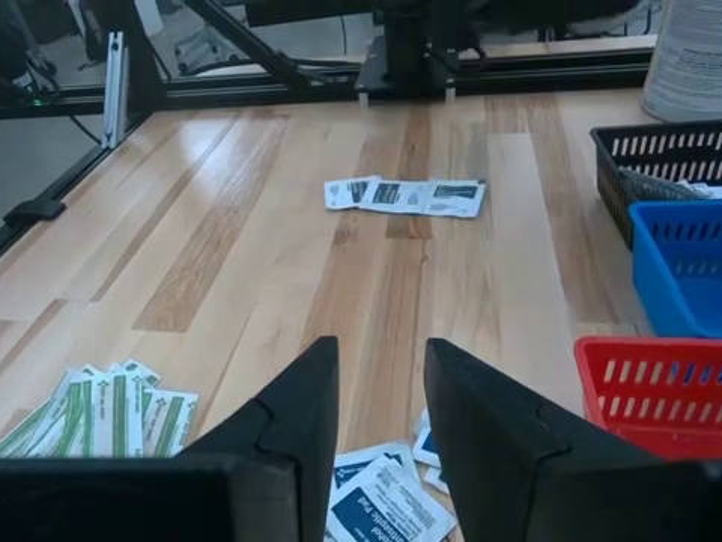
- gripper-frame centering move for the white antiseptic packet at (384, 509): 0.5 inches to the right; 5.3 inches down
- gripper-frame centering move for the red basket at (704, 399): 6.6 inches to the right; 3.4 inches down
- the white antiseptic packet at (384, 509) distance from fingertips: 6.3 inches
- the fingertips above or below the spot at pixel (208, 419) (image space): above
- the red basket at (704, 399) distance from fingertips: 8.4 inches
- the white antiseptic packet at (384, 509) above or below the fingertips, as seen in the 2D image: below
